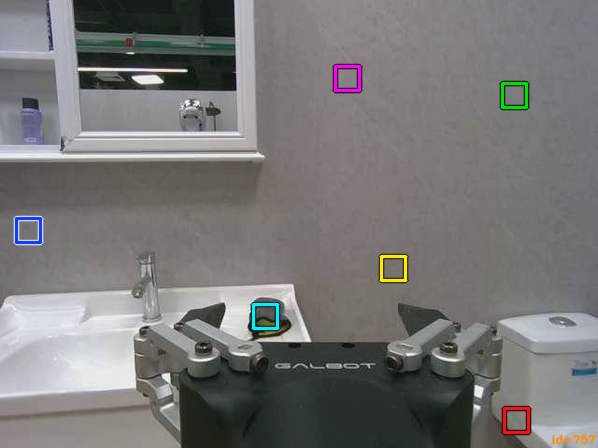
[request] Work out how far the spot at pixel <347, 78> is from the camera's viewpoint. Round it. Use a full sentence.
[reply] The range from the camera to the spot at pixel <347, 78> is 105 cm.
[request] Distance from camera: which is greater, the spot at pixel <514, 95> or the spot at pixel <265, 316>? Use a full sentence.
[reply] Of the spot at pixel <514, 95> and the spot at pixel <265, 316>, the one with the larger depth is the spot at pixel <514, 95>.
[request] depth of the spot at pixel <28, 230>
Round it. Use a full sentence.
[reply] As far as I can tell, the spot at pixel <28, 230> is 100 cm from the camera.
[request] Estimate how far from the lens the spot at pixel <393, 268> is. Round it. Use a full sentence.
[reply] From where the picture was taken, the spot at pixel <393, 268> is about 114 cm away.
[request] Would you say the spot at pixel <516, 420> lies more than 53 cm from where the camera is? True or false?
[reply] True.
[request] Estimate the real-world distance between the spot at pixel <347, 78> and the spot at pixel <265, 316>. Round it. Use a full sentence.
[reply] distance from the spot at pixel <347, 78> to the spot at pixel <265, 316> is roughly 70 cm
